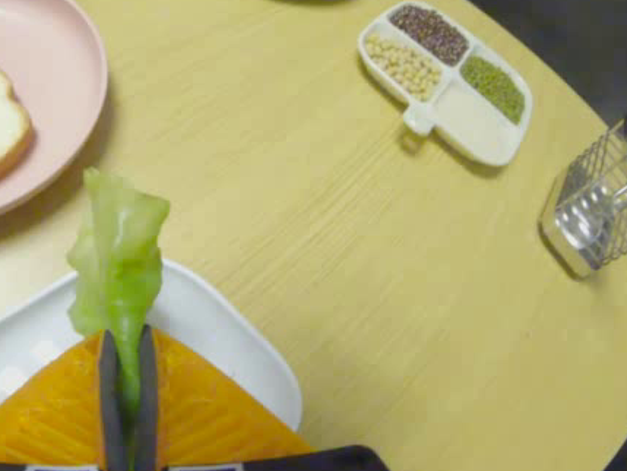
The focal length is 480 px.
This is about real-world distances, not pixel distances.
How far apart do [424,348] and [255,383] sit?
4.36 inches

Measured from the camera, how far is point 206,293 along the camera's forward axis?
0.239 metres

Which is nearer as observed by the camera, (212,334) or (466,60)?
(212,334)

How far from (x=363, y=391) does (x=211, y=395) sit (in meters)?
0.166

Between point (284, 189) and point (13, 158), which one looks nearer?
point (13, 158)

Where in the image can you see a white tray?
[21, 357]

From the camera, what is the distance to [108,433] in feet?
0.293

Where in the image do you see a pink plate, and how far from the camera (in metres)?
(50, 28), 0.239 metres

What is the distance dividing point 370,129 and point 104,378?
0.887 ft

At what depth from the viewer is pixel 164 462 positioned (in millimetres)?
82

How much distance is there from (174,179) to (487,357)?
242mm

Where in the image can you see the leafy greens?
(117,262)

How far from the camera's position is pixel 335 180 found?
30.4 cm

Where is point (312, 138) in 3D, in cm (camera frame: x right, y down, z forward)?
(0.0, -7.2, 31.1)

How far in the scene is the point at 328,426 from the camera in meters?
0.244

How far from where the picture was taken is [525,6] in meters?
0.510

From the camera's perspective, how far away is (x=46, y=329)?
193mm

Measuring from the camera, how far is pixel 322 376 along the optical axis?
0.830ft

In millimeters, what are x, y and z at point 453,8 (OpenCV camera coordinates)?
(178, -267, 465)

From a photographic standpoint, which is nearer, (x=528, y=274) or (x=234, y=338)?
(x=234, y=338)
